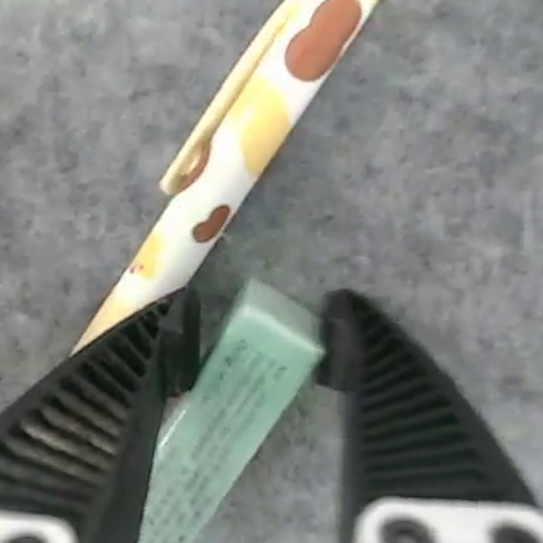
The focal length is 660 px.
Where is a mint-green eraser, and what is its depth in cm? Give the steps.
Position in the image: (226, 416)
Edge pixels: (177, 405), (254, 452)
Size in pixels = √((254 − 177)² + (452 − 405)²) = 90 px
Real size ≈ 1.7 cm
Distance = focal length × real size ÷ size in pixels = 660 × 1.7 ÷ 90 = 12.5 cm
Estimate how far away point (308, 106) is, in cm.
12.0
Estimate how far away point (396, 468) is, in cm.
8.6
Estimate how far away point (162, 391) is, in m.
0.107
